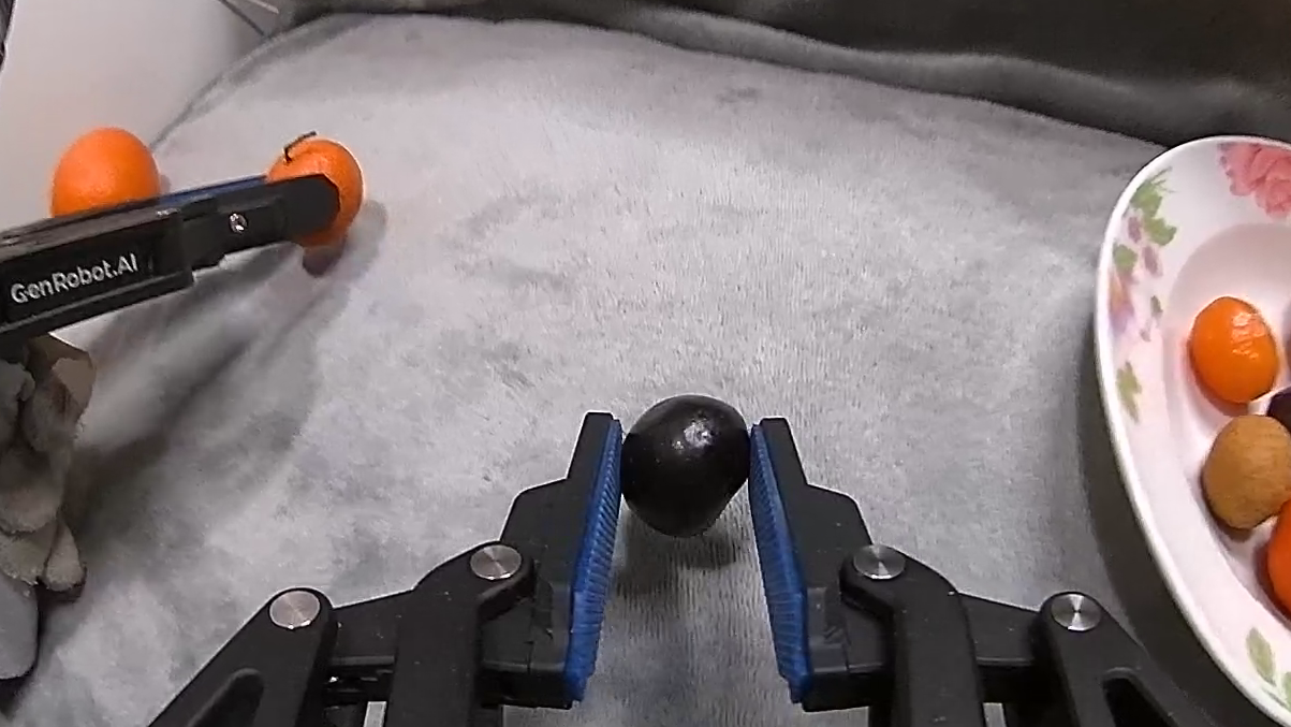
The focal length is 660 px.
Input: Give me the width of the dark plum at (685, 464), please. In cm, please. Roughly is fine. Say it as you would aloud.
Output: two centimetres
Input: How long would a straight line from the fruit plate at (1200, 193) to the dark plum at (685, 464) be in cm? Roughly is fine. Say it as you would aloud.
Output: sixteen centimetres
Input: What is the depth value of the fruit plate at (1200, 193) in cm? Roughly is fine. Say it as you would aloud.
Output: fourteen centimetres
